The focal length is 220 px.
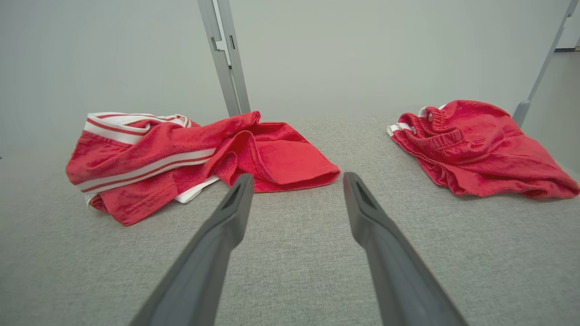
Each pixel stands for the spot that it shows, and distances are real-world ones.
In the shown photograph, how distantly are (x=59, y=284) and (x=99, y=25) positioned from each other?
714 mm

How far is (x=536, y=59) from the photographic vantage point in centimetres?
66.6

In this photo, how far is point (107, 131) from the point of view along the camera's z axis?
8.77 inches

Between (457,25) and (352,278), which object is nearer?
(352,278)

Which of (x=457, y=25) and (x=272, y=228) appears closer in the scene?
(x=272, y=228)

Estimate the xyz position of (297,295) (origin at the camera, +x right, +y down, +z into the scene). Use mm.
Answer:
(6, 103, 170)

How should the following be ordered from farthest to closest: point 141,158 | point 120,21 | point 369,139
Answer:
point 120,21 > point 369,139 > point 141,158

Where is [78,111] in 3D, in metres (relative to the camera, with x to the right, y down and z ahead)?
(-0.714, -0.171, 0.728)

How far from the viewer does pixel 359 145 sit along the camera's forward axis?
0.328 meters

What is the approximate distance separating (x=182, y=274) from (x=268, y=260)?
0.141m

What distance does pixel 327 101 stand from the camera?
0.736m

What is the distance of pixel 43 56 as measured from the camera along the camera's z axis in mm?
628

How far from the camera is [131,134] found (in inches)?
9.11

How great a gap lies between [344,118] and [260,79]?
37.3 centimetres

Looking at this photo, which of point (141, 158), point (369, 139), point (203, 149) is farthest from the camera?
point (369, 139)

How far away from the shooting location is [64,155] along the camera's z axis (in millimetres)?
398

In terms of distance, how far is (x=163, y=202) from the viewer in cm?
24.1

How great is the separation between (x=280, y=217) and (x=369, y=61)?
622 millimetres

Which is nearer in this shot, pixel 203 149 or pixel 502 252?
pixel 502 252

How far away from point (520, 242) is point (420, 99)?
65.8 cm

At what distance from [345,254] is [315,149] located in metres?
0.148

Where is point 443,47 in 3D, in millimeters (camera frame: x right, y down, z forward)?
(458, -341, 650)

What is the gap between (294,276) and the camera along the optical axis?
0.181 m
